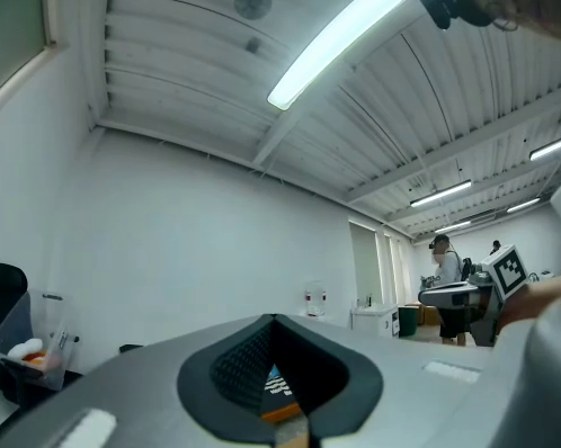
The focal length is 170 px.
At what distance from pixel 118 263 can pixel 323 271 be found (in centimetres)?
248.3

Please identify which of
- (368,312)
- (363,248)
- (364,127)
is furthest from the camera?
(363,248)

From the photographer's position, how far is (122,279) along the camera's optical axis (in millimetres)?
1067

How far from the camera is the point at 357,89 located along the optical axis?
4.319 ft

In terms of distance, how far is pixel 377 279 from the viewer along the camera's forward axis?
3.56 m

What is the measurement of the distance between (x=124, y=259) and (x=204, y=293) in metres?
0.79

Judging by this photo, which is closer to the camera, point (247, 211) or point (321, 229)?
point (247, 211)

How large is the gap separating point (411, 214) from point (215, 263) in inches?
172.67

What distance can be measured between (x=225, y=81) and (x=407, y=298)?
22.873 ft

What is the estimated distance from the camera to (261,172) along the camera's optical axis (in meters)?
2.35

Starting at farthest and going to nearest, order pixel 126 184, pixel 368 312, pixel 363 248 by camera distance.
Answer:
pixel 363 248 > pixel 368 312 > pixel 126 184

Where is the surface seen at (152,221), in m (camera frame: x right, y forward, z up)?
(-1.206, 1.371, 0.036)

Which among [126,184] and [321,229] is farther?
[321,229]

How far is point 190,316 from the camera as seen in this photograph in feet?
4.31

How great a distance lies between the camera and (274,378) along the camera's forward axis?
3.805 ft

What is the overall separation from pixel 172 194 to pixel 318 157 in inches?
73.58

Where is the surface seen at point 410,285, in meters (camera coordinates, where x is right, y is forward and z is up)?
(4.317, 4.690, -1.981)

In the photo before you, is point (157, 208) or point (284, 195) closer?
point (157, 208)

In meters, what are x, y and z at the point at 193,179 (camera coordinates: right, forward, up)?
(-0.968, 1.738, 0.505)

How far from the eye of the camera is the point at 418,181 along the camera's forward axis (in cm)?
266.6

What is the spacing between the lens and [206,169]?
1.87 m

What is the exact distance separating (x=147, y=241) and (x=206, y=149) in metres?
1.19

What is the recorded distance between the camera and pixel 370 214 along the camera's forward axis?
3.56 metres
